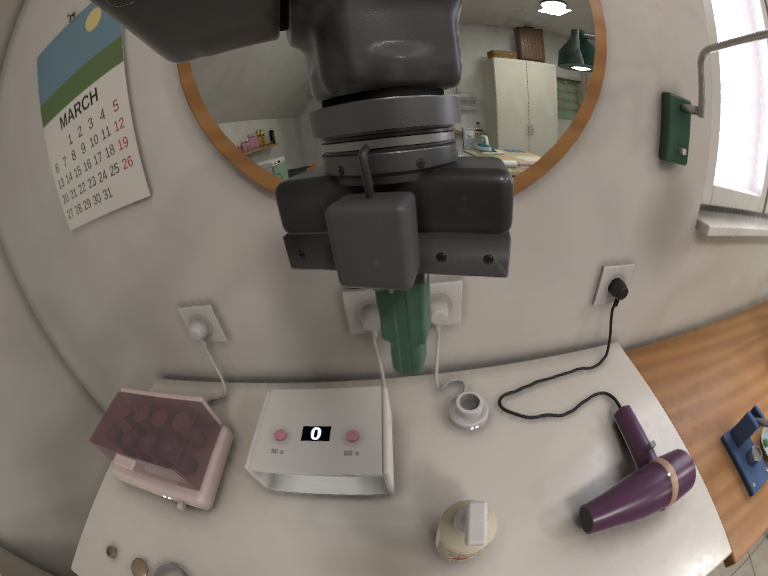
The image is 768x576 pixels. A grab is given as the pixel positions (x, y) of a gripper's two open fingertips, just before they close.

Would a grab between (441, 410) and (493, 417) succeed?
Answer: Yes

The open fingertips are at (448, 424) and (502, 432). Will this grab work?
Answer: No

